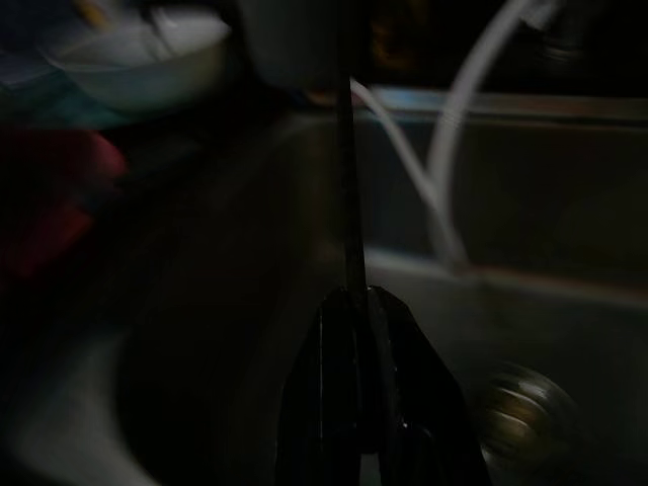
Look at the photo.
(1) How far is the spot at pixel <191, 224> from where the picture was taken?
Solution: 29.8 centimetres.
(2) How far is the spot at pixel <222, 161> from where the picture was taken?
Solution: 33.6 centimetres.
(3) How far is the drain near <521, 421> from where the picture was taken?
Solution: 37.4 centimetres.
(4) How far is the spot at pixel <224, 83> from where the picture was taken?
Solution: 37.3 centimetres.
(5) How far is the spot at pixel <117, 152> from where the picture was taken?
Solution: 27.0 centimetres.
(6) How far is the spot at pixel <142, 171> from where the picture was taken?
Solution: 28.7 centimetres.
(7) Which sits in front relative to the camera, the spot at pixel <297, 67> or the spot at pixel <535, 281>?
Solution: The spot at pixel <297, 67>.
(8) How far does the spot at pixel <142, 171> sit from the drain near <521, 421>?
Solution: 38.6 centimetres.
